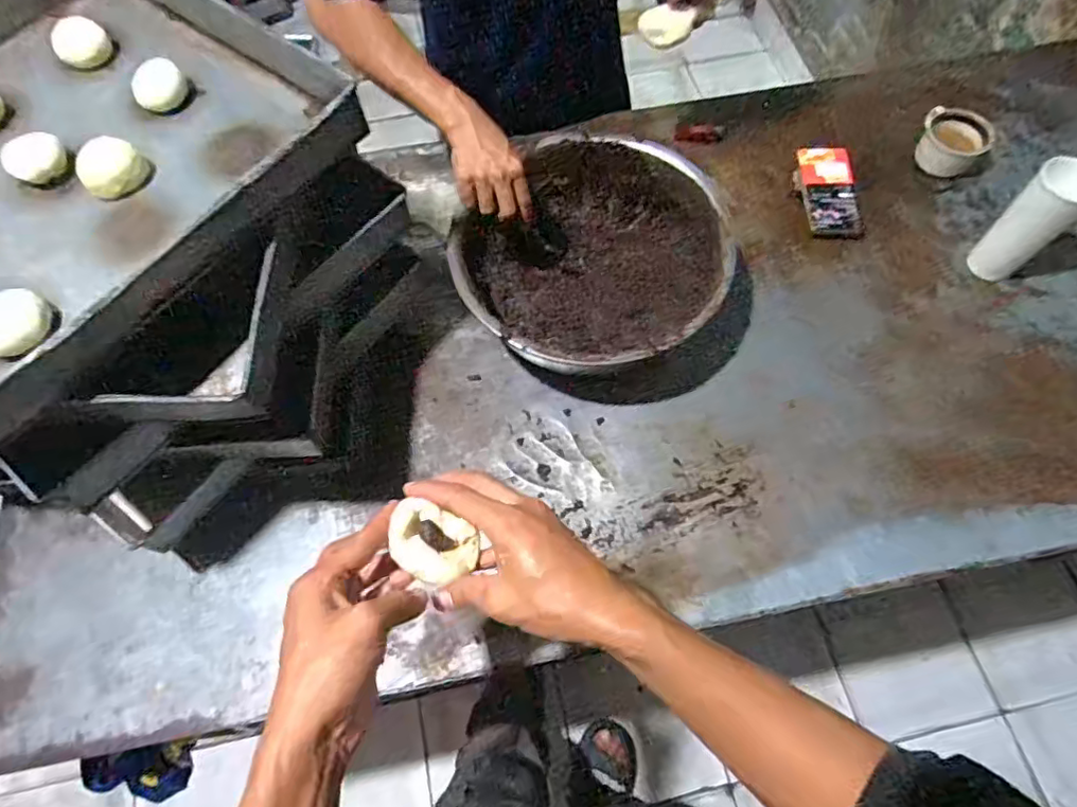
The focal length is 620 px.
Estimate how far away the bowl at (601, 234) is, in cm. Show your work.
Opposite edges: (446, 252), (737, 252)
Real span ≈ 39.3 cm
Span in the image = 737 − 446 = 291 px
Distance from the camera = focal length × real span ÷ span in the image = 620 × 39.3 ÷ 291 = 83.7 cm
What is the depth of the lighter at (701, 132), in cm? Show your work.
Opposite edges: (675, 132), (723, 135)
Real span ≈ 7.7 cm
Span in the image = √((723 − 675)² + (135 − 132)²) = 48 px
Distance from the camera = focal length × real span ÷ span in the image = 620 × 7.7 ÷ 48 = 99.5 cm
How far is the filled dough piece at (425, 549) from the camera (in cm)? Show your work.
Opposite edges: (389, 522), (476, 567)
Real span ≈ 7.3 cm
Span in the image = √((476 − 389)² + (567 − 522)²) = 98 px
Distance from the camera = focal length × real span ÷ span in the image = 620 × 7.3 ÷ 98 = 46.2 cm
